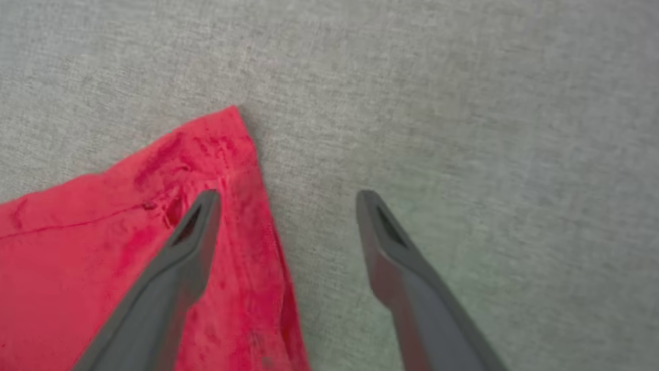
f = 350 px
Operator: Please give distance of point column 138, row 99 from point column 205, row 35. I need it in mm.
Robot: approximately 37mm
Operator: Tell me the distance between point column 374, row 264 and point column 87, row 169. I need it in mm.
Robot: approximately 118mm
Operator: Checking: how far is point column 564, row 80 from point column 308, row 71? I need it in mm.
Robot: approximately 87mm
Operator: depth check: point column 374, row 264 vs point column 87, row 169, which is farther
Robot: point column 87, row 169
Operator: How far does the camera sit from point column 138, row 99? I need it in mm.
Robot: approximately 125mm
Operator: Camera distance of point column 564, row 80? I need it in mm.
Robot: approximately 124mm
